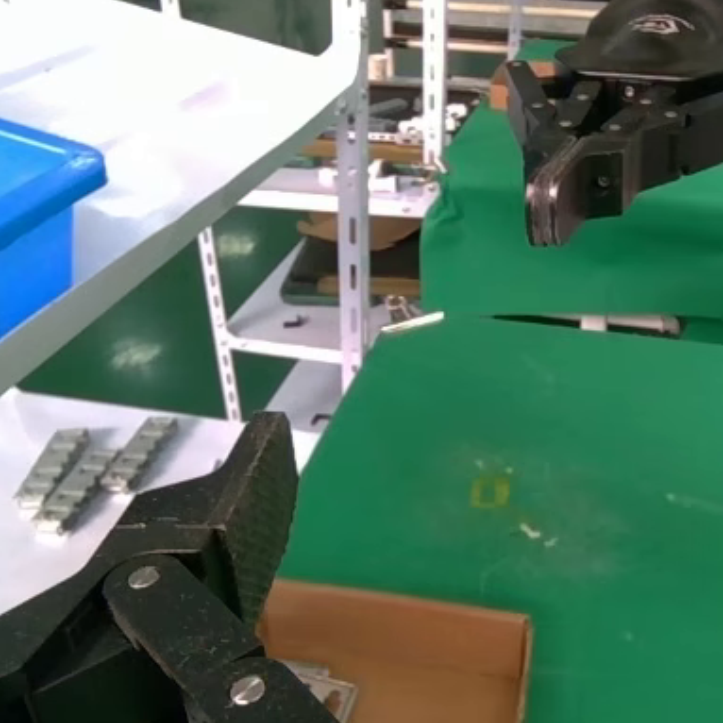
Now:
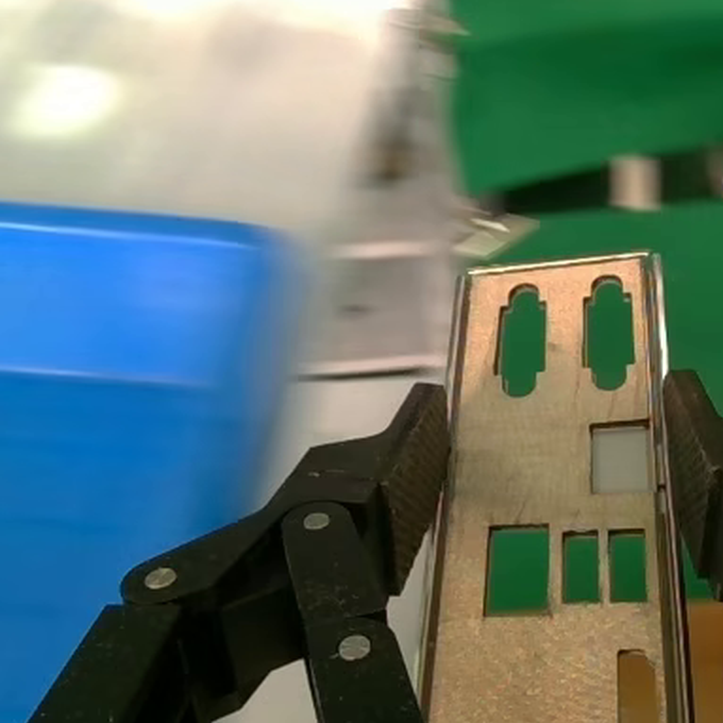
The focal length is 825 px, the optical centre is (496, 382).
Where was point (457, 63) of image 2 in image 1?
[438, 199]
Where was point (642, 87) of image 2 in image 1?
[605, 254]
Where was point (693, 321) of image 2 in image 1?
[556, 413]
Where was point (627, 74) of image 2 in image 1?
[593, 240]
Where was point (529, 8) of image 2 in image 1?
[518, 168]
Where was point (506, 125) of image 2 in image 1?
[481, 262]
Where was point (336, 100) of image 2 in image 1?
[258, 133]
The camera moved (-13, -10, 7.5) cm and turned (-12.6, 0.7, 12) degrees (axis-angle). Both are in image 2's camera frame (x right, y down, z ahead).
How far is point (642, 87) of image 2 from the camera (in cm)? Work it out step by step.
In image 1: (605, 254)
Lens distortion: small
With the camera's turn undone = (605, 254) rotated by (12.6, -0.7, -12) degrees = (551, 39)
Shift in x = 551 - 642 = -91 px
Pixels from centre = 551 - 496 = 55 px
Depth = (focal length × move right - pixels from centre × move ahead) / shift = (825 × (-13) - 55 × 7.5) / (-91) = (-10725 - 412.5) / (-91) = -11137.5 / (-91) = 122.4 cm
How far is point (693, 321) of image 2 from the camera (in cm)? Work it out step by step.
In image 1: (556, 413)
Lens distortion: small
With the camera's turn undone = (556, 413) rotated by (12.6, -0.7, -12) degrees = (533, 219)
Shift in x = 533 - 693 = -160 px
Pixels from centre = 533 - 496 = 37 px
Depth = (focal length × move right - pixels from centre × move ahead) / shift = (825 × (-13) - 37 × 7.5) / (-160) = (-10725 - 277.5) / (-160) = -11002.5 / (-160) = 68.8 cm
